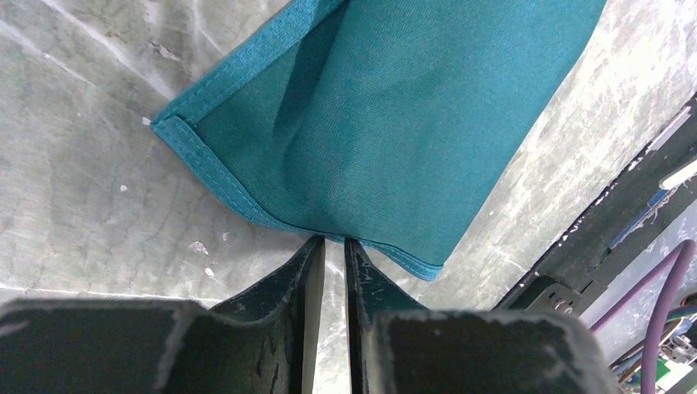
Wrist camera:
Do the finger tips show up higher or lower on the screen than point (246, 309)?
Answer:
The finger tips are higher in the image.
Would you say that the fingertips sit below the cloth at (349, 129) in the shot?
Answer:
Yes.
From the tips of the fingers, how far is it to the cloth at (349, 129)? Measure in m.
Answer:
Distance is 0.059 m.
